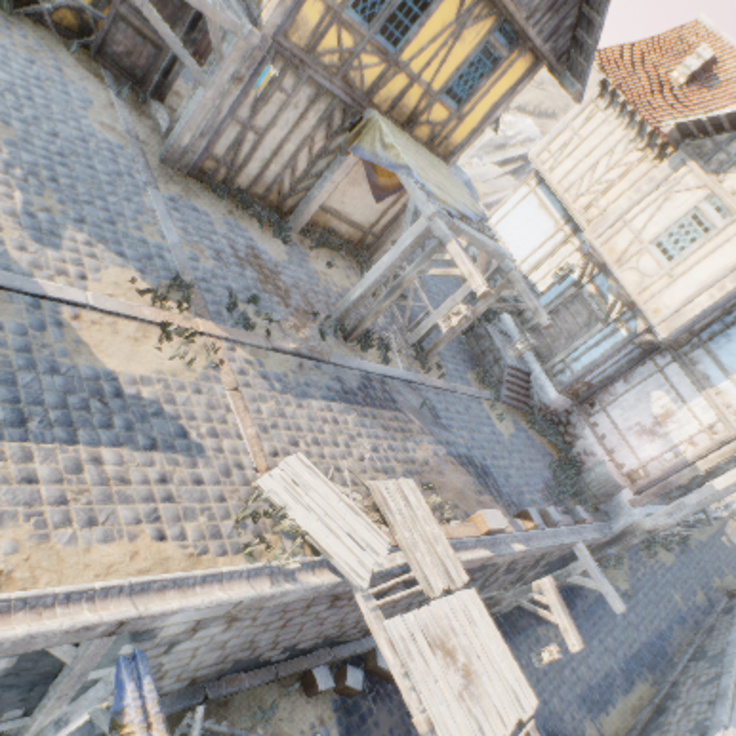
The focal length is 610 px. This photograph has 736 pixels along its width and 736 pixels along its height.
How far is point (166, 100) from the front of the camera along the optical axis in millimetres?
14257

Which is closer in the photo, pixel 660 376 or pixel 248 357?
pixel 248 357

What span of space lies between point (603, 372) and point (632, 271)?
280 centimetres

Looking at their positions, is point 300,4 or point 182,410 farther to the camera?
point 300,4

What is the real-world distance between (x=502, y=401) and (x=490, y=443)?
247cm

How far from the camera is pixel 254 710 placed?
9.42m

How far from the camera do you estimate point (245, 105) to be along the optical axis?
1203cm

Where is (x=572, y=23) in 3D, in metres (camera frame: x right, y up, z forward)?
(4.11, 6.79, 13.44)

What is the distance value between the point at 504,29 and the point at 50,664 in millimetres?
13471

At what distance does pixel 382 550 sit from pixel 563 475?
9.23 meters

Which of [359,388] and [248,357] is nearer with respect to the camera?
[248,357]

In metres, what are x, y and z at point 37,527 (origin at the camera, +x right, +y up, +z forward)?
(-3.20, -1.56, 5.67)

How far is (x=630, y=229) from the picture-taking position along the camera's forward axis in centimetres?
1732

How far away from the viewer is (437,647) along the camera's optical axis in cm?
806

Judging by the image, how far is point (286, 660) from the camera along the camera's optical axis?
32.9ft

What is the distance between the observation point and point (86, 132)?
11.0m

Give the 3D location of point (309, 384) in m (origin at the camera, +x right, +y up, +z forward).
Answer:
(-1.03, -0.35, 10.75)

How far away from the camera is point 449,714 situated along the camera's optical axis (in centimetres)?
741

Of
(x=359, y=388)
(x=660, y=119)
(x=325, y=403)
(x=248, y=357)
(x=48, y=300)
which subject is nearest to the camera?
(x=48, y=300)

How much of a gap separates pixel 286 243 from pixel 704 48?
14154 millimetres

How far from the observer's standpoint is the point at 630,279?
16962 millimetres

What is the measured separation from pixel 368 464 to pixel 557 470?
7849 millimetres

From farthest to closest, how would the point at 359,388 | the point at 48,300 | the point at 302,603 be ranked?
the point at 359,388
the point at 302,603
the point at 48,300
